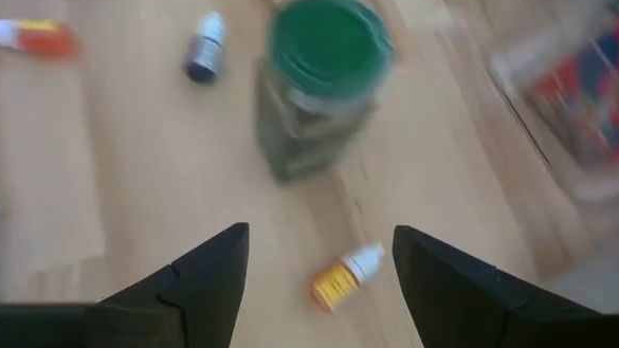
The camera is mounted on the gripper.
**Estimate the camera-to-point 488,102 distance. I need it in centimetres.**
About 25.6cm.

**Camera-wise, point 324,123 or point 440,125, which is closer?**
Point 324,123.

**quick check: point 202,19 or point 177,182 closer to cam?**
Point 177,182.

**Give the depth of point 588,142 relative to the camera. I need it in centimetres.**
About 23.7cm.

